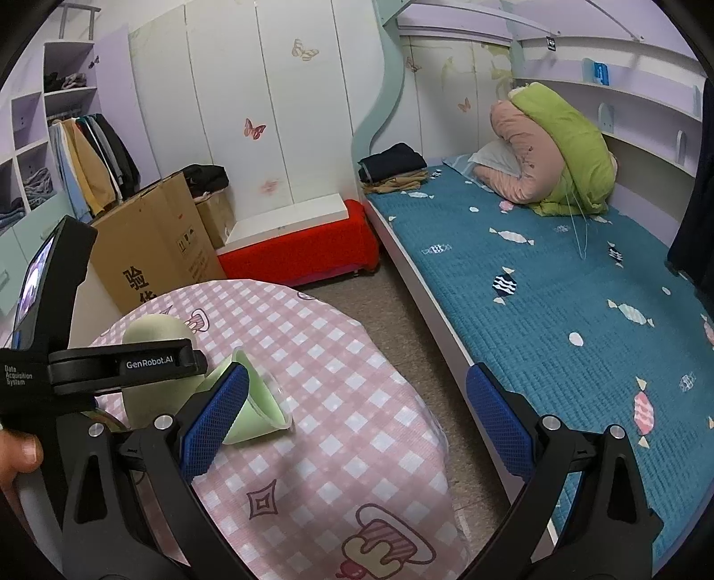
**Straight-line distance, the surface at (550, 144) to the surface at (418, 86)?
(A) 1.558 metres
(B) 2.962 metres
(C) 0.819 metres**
C

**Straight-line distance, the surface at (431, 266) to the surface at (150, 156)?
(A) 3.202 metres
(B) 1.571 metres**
B

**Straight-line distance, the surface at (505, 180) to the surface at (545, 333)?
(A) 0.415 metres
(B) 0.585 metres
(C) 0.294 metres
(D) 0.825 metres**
D

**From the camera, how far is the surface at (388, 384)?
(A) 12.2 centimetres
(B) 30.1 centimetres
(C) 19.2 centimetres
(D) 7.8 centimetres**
C

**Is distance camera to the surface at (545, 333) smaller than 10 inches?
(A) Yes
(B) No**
B

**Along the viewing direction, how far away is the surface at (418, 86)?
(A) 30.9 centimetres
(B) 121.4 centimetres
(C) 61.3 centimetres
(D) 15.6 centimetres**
B

